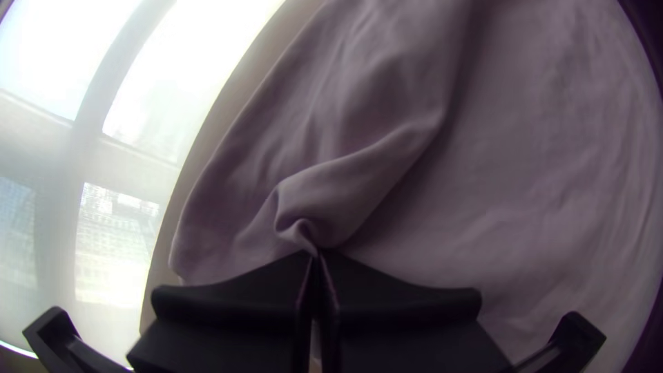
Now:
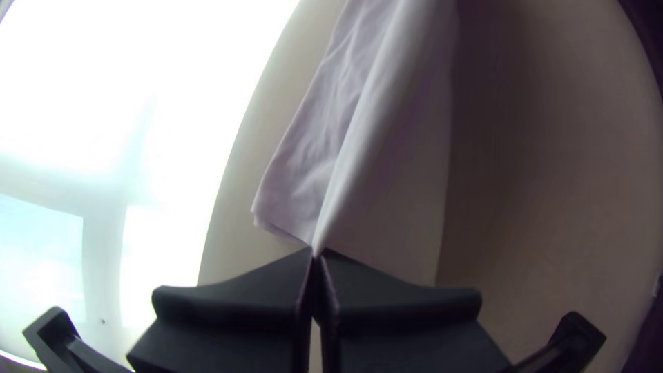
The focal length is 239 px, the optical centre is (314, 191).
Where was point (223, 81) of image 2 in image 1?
[206, 36]
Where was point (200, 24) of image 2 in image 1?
out of view
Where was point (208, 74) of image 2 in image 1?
[189, 25]
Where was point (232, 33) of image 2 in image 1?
out of view
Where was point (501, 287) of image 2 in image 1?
out of view
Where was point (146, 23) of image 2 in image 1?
out of view
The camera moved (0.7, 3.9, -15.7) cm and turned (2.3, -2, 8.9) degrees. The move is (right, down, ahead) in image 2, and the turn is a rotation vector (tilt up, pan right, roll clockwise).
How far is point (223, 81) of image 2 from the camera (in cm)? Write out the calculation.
In image 1: (206, 36)
Lens distortion: too large to triangulate
Depth ≈ 47.2 cm
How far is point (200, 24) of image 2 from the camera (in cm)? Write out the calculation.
In image 1: out of view, so can't triangulate
Depth ≈ 39.2 cm
